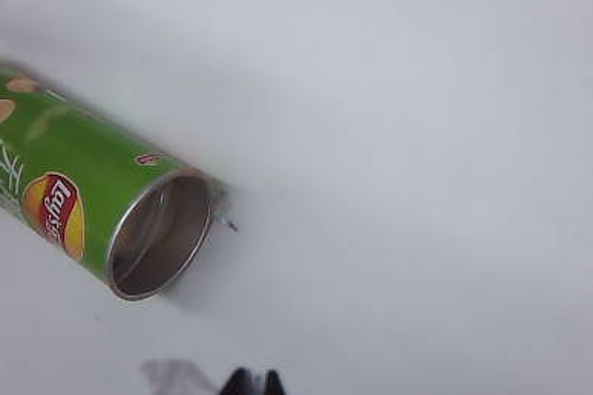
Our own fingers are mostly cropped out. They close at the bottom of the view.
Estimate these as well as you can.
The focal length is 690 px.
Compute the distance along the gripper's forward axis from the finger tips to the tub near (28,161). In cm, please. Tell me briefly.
The tub: 20.6 centimetres.
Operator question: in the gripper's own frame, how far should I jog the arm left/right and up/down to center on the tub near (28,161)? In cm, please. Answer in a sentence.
You'd move 13.4 centimetres to the left and 11.2 centimetres down.
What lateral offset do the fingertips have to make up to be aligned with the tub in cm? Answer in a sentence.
That's 13.4 centimetres to the left.
